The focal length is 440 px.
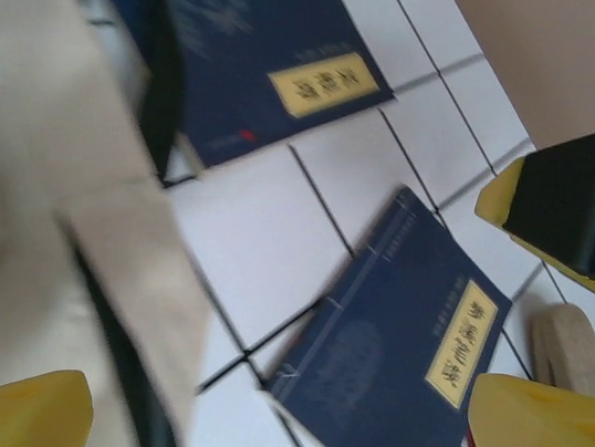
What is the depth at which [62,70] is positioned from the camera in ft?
0.637

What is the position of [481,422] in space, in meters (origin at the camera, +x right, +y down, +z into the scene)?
(0.038, 0.041, 0.090)

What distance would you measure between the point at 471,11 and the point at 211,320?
0.457 meters

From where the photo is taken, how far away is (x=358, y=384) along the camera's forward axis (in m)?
0.253

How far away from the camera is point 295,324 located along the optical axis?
9.96 inches

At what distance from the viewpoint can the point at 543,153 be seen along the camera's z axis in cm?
19.9

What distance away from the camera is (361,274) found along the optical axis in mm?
280

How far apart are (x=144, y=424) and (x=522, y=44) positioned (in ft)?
1.667

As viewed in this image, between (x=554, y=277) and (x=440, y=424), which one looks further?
(x=554, y=277)

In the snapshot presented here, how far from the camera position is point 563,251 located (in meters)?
0.183

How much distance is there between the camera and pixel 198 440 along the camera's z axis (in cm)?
20.6

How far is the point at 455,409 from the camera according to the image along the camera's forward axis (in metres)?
0.286

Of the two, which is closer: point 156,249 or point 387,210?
point 156,249

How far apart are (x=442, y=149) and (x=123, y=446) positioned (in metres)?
0.324

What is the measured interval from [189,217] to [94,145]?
0.203 ft

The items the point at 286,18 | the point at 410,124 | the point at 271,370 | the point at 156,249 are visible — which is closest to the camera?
the point at 156,249

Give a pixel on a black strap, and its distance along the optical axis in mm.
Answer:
(162, 76), 234 mm

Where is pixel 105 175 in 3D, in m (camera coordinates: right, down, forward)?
(-0.087, -0.022, 0.195)
